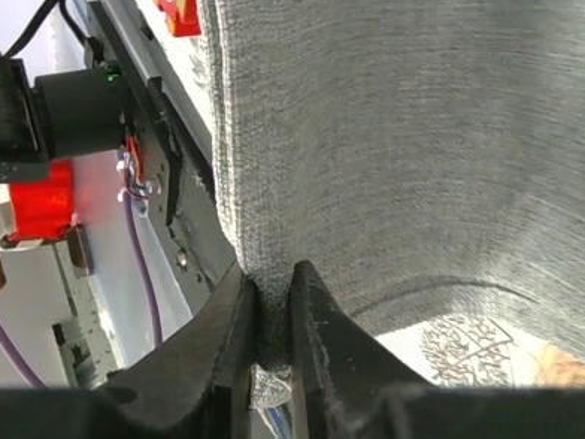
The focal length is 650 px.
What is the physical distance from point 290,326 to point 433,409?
0.068m

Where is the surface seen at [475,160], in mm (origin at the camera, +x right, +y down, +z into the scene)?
(48, -15, 169)

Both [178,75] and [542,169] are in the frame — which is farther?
[178,75]

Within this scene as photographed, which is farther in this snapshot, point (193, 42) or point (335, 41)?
point (193, 42)

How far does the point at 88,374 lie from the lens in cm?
229.8

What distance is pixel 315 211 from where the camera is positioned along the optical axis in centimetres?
14.6

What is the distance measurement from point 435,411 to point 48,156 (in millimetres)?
462

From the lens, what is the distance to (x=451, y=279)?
0.599 feet

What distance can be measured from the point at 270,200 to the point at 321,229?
18 mm

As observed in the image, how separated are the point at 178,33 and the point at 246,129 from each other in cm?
21.1

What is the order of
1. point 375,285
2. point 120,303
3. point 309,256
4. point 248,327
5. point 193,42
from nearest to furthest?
point 248,327, point 309,256, point 375,285, point 193,42, point 120,303

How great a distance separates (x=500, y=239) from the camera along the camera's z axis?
0.583ft

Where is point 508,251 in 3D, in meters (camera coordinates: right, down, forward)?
(0.059, 0.009, 0.177)

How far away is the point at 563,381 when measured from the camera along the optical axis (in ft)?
0.569

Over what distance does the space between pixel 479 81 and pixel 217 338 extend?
0.342ft

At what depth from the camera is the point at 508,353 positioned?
0.187m

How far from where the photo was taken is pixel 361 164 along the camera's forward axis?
0.154 meters

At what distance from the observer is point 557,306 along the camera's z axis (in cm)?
17.1

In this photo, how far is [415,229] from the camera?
0.555 ft

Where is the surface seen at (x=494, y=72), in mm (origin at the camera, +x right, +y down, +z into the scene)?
(51, -37, 163)

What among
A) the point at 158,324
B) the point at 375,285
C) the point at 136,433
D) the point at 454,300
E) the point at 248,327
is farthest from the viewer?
the point at 158,324

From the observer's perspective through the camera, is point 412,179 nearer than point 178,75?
Yes
